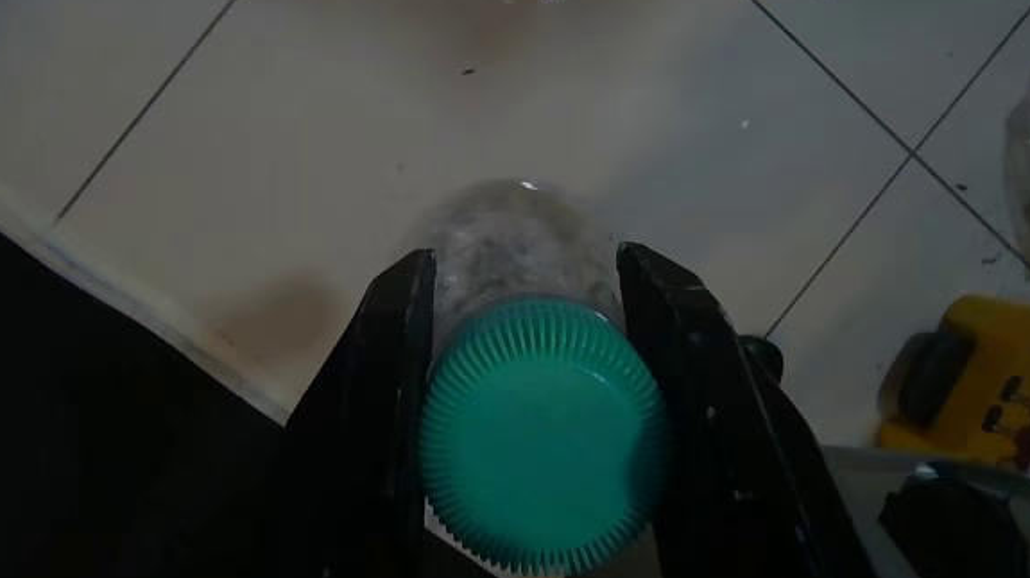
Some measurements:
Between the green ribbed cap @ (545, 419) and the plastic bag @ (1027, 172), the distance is 88.4 centimeters.
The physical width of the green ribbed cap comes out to 2.6 centimeters.
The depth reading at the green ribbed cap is 7.6 centimeters.
